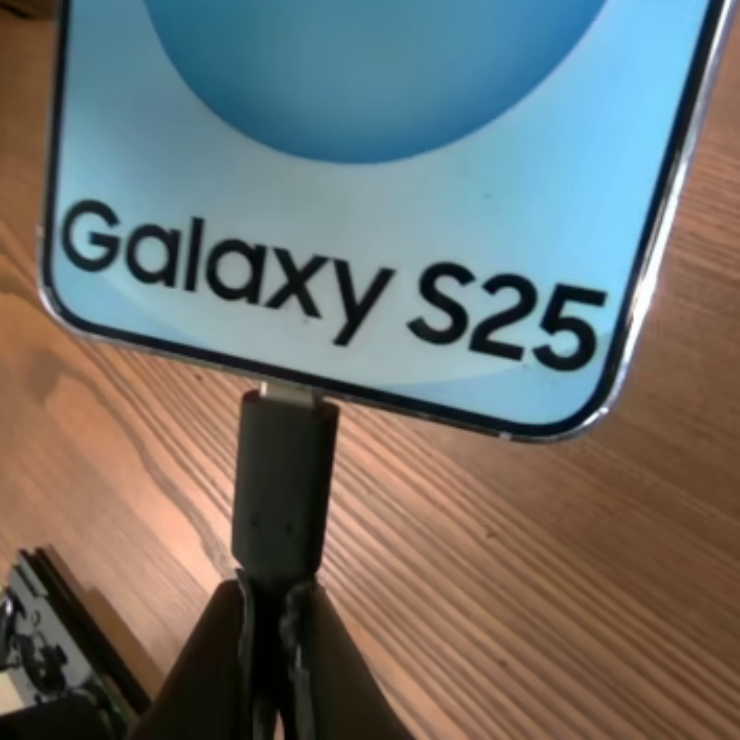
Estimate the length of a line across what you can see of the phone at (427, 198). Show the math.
True span ≈ 6.8 cm
Edges: (49, 171), (672, 217)
Span in pixels = √((672 − 49)² + (217 − 171)²) = 625 px
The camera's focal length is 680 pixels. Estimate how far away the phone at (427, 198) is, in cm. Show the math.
Depth = focal length × true span ÷ span in pixels = 680 × 6.8 ÷ 625 = 7.4 cm
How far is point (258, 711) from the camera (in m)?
0.085
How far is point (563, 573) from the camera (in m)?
0.278
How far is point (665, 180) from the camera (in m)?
0.064
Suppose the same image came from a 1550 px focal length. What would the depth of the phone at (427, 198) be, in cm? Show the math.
Depth = focal length × true span ÷ span in pixels = 1550 × 6.8 ÷ 625 = 16.9 cm
